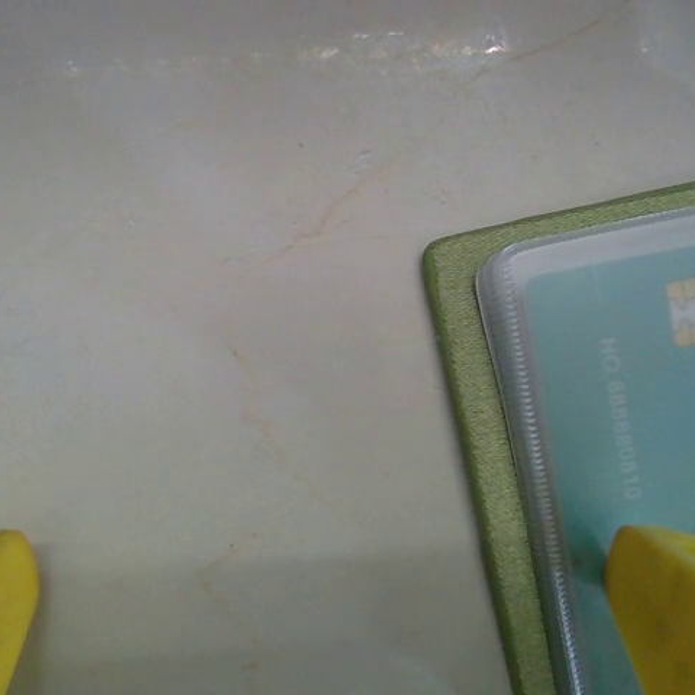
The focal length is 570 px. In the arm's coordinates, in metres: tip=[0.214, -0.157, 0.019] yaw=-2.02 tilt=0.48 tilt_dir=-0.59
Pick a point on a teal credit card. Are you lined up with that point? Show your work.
Teal credit card: at (650, 343)
Spot straight below the gripper: (316, 547)
Gap right in the picture: about 0.056 m
Gap up in the picture: about 0.035 m
Picture right, in the arm's axes = (cos(yaw), sin(yaw)) = (cos(-2.02), sin(-2.02)) = (-0.434, -0.901)
Picture up, in the arm's axes = (-sin(yaw), cos(yaw)) = (0.901, -0.434)
Move = gap right * picture right + gap up * picture up = 0.056 * (-0.434, -0.901) + 0.035 * (0.901, -0.434) = (0.007, -0.066) m
Target = tip + move = (0.214, -0.157) + (0.007, -0.066) = (0.221, -0.223) m
Distance to move = sqrt(0.007^2 + (-0.066)^2) = 0.066 m
Lined up (within 0.02 m)? 0.066 >= 0.02, so no
